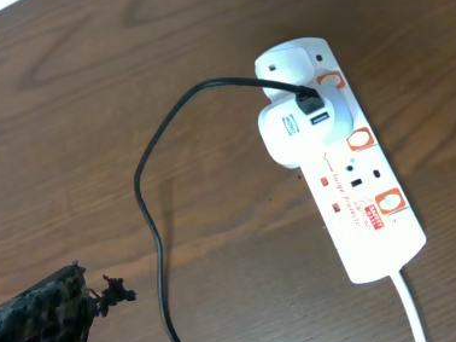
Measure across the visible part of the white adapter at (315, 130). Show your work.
Actual size ≈ 21.0 cm
Edge pixels: (272, 47), (390, 275)
Apparent size = √((390 − 272)² + (275 − 47)²) = 257 px
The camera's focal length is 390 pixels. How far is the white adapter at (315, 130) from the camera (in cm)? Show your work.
Distance = focal length × actual size / apparent size = 390 × 21.0 / 257 = 31.9 cm
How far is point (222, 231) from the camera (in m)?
0.350
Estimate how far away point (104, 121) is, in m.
0.399
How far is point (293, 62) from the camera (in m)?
0.337
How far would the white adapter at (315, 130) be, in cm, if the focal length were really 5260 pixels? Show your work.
Distance = focal length × actual size / apparent size = 5260 × 21.0 / 257 = 429.8 cm
